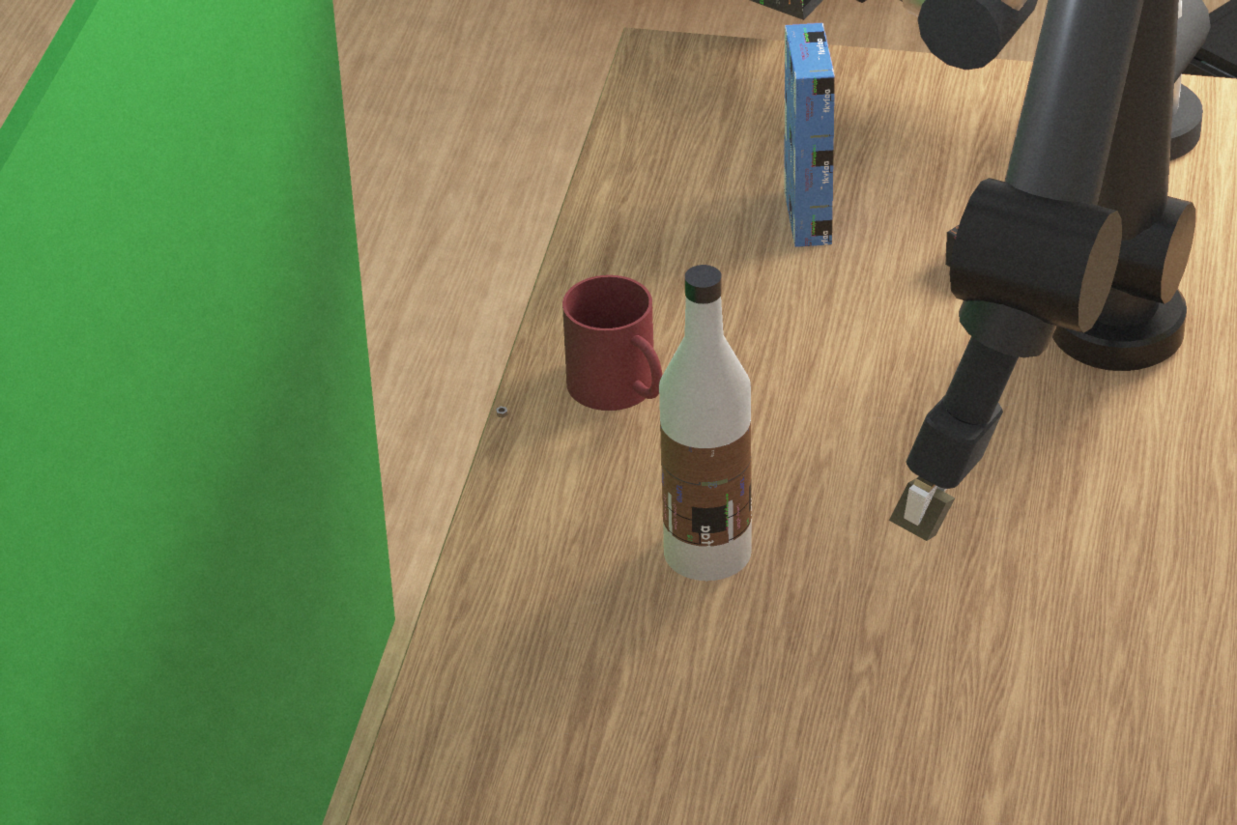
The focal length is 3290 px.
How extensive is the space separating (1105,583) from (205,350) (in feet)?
3.08

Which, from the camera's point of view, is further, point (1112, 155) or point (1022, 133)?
point (1112, 155)

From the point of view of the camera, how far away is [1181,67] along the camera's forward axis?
10.507ft

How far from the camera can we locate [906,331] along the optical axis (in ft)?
10.10

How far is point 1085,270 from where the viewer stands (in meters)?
2.44

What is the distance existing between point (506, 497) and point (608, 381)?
15.2 centimetres

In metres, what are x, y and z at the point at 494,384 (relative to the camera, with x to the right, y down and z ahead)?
(-0.169, -0.039, 4.495)

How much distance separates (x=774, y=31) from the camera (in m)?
5.14

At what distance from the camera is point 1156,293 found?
2.96 metres

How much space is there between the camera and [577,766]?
2.66 metres

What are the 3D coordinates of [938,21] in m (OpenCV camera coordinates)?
(0.313, -0.382, 3.218)

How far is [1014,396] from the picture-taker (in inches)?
118.16

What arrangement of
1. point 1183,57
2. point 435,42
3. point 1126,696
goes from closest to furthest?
point 1126,696 → point 1183,57 → point 435,42

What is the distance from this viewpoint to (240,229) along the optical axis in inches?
129.75

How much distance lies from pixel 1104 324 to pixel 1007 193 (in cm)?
56.8

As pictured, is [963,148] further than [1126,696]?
Yes

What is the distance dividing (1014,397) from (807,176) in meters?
0.31
